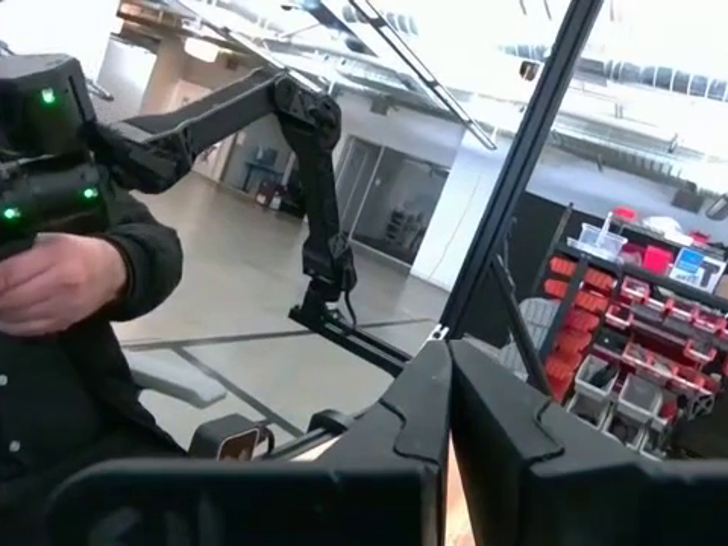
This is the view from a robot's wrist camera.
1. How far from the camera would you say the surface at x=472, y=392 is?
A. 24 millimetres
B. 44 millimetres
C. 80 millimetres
C.
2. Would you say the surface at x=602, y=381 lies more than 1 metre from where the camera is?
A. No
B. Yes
B.
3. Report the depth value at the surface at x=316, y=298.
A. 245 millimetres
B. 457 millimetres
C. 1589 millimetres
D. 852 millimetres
D.
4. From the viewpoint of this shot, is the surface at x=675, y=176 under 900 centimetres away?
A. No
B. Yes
B.
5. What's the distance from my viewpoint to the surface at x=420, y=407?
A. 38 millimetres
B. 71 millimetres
B.
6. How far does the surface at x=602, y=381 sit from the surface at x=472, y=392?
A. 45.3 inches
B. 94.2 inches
B.
